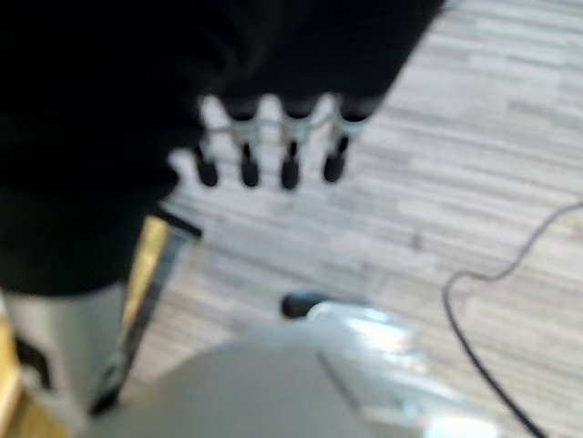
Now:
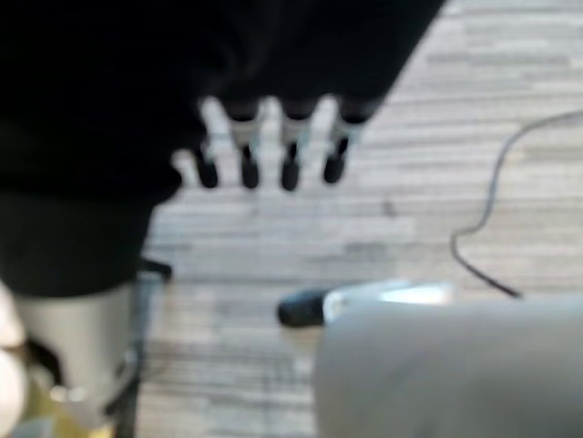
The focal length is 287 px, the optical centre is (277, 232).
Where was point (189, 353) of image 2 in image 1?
[197, 311]
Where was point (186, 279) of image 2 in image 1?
[212, 247]
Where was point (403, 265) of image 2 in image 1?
[411, 298]
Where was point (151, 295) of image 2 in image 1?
[179, 250]
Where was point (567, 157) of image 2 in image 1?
out of view
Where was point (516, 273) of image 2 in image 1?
[517, 341]
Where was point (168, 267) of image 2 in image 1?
[200, 231]
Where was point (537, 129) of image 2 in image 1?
out of view
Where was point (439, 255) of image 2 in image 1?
[449, 301]
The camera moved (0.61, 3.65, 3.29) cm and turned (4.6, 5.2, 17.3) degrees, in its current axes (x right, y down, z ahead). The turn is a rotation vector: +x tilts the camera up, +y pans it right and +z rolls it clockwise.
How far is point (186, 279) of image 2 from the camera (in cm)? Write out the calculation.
Match in image 1: (212, 247)
Lens distortion: small
Without the rotation = (212, 247) rotated by (-4.6, -5.2, -17.3) degrees = (195, 294)
Disparity in y = 294 - 279 = 15 px
Pixels from centre = 294 - 232 = 62 px
Depth = (focal length · move down - pixels from centre · move ahead) / disparity = (287 · 3.65 - 62 · 3.29) / 15 = (1047.55 - 203.98) / 15 = 843.57 / 15 = 56.2 cm
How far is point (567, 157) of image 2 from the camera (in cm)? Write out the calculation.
Match in image 1: out of view, so can't triangulate
Depth by eye ≈ 55.3 cm
